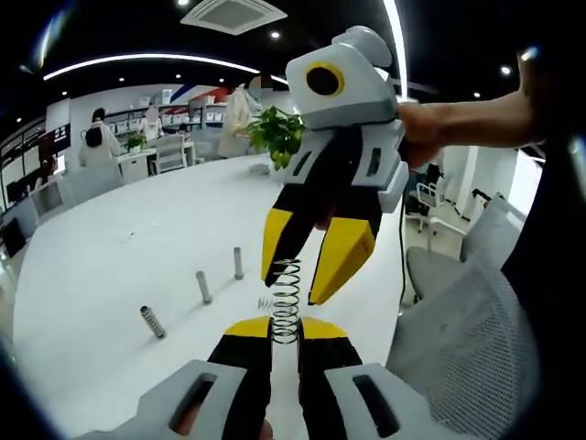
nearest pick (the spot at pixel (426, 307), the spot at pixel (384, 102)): The spot at pixel (384, 102)
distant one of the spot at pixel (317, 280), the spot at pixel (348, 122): The spot at pixel (348, 122)
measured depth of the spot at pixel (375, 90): 9.2 cm
